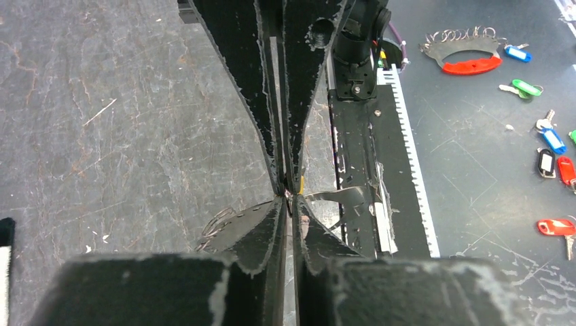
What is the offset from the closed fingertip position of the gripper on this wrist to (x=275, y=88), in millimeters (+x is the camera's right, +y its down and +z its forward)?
(-4, -46, -43)

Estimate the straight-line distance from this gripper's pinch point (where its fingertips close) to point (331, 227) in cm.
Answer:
27.9

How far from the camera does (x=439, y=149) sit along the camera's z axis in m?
0.468

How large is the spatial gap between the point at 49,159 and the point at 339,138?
45.8 centimetres

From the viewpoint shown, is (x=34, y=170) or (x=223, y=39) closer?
(x=223, y=39)

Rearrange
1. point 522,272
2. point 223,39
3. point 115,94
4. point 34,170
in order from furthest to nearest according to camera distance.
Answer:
1. point 115,94
2. point 34,170
3. point 522,272
4. point 223,39

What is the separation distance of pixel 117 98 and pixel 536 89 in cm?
73.4

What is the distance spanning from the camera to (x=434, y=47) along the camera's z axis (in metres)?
0.557

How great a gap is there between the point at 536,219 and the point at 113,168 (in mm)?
634

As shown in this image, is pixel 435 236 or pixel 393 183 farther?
pixel 393 183

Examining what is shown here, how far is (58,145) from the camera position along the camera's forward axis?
0.465 metres

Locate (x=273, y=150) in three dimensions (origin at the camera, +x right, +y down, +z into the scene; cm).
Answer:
(-0.8, -0.6, 12.1)

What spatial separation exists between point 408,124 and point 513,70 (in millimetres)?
249

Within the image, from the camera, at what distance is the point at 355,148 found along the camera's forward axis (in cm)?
46.8

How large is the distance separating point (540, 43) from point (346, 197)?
51.7 centimetres

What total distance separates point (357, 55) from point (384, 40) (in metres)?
0.109

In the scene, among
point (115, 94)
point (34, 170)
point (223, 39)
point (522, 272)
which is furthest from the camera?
point (115, 94)

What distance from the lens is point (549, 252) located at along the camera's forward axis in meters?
0.400

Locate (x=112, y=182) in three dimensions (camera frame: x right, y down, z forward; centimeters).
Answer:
(-27.2, 2.8, 44.0)

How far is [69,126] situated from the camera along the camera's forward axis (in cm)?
48.0

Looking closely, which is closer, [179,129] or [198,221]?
[198,221]

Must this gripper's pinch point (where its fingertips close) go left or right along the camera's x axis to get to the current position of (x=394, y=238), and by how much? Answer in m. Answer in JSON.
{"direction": "right", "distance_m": 0.143}

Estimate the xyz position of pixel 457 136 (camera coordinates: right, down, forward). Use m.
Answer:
(0.270, -0.046, 0.479)

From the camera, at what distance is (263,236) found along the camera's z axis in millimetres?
92

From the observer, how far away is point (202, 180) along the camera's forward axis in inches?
17.45

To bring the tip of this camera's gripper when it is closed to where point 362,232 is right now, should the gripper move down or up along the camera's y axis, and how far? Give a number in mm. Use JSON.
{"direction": "down", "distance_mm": 78}

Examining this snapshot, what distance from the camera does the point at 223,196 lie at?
0.432m
